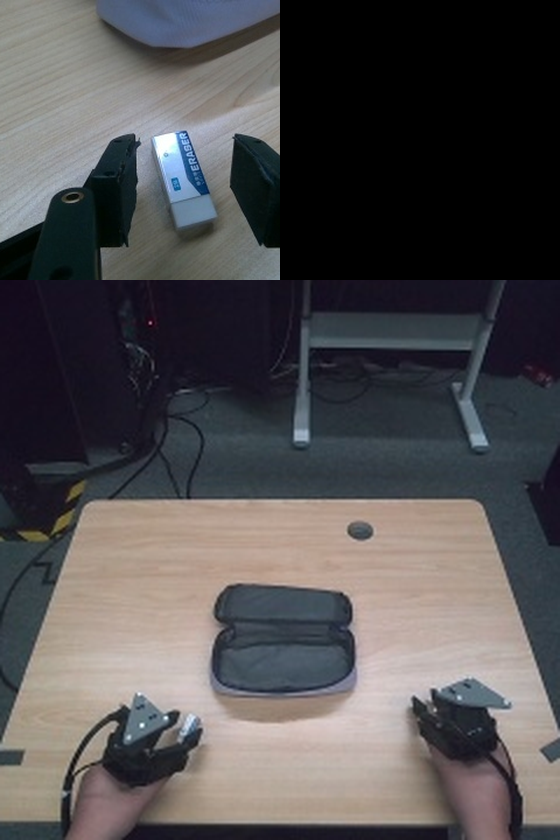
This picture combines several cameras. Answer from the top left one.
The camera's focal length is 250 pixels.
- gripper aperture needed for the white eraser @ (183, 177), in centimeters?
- Approx. 1.8 centimeters.
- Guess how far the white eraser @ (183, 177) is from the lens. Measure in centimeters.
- Approx. 10.9 centimeters.
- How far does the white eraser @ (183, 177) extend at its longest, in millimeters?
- Approx. 44 millimeters.
